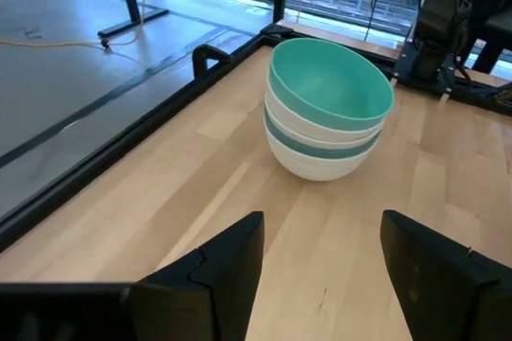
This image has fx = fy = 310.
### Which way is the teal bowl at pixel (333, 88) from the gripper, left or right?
That's right.

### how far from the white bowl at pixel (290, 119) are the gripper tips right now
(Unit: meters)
0.229 meters, roughly.

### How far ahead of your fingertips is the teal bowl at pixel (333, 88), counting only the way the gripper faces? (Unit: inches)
12.8 inches along the approach axis.

